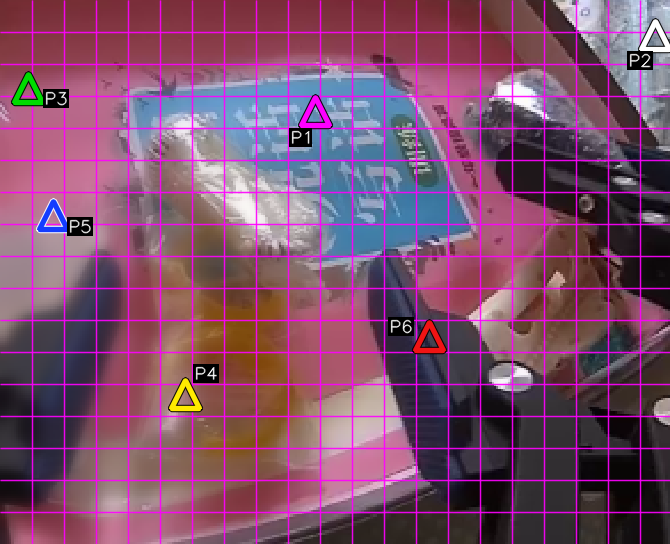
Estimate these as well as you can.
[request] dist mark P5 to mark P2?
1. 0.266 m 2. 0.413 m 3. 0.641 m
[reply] 2. 0.413 m
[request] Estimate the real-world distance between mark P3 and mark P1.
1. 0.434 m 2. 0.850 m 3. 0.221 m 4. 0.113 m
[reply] 4. 0.113 m
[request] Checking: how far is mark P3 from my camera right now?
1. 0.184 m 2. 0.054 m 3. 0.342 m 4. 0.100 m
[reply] 1. 0.184 m
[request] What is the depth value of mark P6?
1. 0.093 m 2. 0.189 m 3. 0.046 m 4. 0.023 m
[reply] 1. 0.093 m
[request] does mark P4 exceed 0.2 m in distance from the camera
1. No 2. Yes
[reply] 1. No
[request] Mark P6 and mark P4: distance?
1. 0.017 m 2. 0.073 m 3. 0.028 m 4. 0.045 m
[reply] 2. 0.073 m
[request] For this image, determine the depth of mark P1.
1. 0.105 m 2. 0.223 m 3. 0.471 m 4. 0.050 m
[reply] 2. 0.223 m
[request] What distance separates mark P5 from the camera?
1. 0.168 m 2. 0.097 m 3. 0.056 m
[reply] 1. 0.168 m
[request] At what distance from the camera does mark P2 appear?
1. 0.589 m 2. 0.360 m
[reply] 2. 0.360 m
